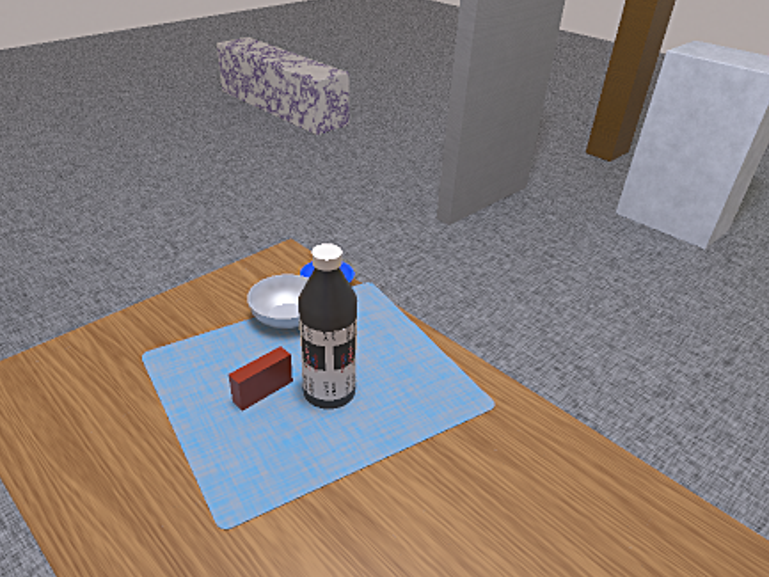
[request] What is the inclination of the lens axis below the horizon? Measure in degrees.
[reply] 35
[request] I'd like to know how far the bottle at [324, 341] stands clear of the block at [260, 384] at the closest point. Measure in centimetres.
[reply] 1.6
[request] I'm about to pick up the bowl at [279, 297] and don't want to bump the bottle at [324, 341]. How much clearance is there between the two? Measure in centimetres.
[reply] 7.5
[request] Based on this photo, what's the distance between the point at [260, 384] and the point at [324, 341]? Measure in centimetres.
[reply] 11.0
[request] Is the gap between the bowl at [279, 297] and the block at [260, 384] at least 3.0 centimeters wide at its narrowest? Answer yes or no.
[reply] yes
